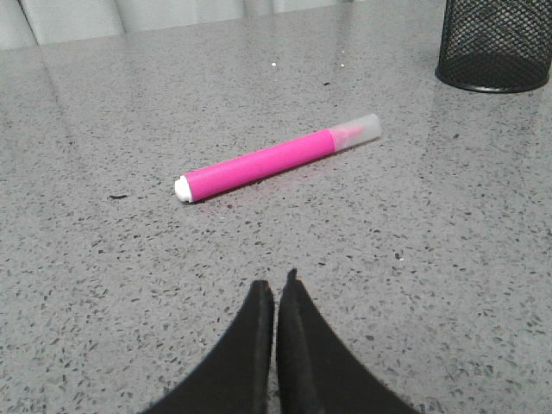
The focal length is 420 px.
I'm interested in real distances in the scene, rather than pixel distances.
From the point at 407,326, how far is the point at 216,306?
7.4cm

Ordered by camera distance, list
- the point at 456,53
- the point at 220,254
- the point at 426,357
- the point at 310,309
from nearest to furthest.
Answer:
the point at 310,309 → the point at 426,357 → the point at 220,254 → the point at 456,53

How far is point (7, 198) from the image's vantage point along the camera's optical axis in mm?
251

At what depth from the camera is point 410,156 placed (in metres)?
0.253

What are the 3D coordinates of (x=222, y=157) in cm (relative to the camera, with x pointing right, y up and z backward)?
(-3.5, 2.1, -27.1)

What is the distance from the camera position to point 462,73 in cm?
32.7

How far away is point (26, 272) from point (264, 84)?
23.6 centimetres

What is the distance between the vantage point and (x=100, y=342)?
0.162m

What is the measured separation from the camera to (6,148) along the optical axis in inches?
12.05

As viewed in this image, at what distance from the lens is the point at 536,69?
30.2 cm

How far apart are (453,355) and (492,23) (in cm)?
25.5

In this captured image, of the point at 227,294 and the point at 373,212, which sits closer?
the point at 227,294

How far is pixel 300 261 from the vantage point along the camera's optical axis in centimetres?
18.9

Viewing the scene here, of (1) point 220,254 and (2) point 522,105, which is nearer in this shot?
(1) point 220,254

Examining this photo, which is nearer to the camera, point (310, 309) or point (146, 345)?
point (310, 309)

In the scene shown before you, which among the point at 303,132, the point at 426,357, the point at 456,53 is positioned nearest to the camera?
the point at 426,357

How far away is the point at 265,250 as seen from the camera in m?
0.196

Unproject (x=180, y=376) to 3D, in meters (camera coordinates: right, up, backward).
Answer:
(-0.033, -0.065, -0.148)

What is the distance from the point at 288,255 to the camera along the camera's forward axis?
7.57 inches

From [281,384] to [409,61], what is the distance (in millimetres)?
343

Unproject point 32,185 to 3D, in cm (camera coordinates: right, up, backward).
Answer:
(-14.9, 0.3, -26.1)

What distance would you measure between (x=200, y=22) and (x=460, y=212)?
1.515 feet

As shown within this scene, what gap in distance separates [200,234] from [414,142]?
14.5cm
